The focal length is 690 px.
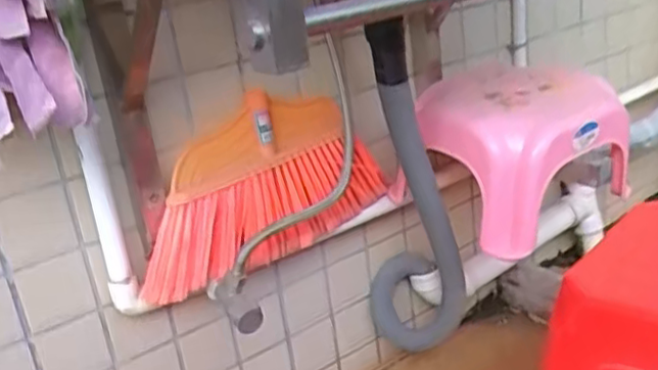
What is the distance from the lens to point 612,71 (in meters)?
1.28

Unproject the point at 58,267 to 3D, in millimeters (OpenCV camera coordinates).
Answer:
(-295, 90, 754)

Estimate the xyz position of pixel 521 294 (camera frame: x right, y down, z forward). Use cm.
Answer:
(33.7, 19.2, 120.7)

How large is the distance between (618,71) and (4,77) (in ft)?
3.62

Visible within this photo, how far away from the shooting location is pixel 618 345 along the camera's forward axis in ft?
1.96

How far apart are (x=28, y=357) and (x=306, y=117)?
1.445 ft

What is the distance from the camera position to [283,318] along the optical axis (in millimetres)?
959

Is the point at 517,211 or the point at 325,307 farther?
the point at 325,307

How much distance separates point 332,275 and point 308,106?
0.26 m

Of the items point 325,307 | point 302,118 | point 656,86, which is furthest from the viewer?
point 656,86

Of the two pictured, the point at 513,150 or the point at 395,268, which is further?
the point at 395,268

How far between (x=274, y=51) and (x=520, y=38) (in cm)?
70.8

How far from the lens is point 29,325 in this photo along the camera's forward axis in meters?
0.74

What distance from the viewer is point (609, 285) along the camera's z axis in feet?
2.00

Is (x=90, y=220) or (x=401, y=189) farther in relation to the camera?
(x=401, y=189)

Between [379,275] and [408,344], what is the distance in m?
0.12

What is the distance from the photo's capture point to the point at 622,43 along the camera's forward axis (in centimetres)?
127.6

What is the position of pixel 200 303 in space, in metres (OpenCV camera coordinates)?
(-0.160, 0.147, 0.862)

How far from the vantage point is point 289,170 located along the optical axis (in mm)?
857

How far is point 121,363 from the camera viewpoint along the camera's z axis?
2.695 feet

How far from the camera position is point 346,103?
2.919 feet

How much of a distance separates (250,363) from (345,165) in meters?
0.31

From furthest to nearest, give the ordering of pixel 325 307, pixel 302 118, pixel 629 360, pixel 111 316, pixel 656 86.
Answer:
pixel 656 86 > pixel 325 307 > pixel 302 118 > pixel 111 316 > pixel 629 360
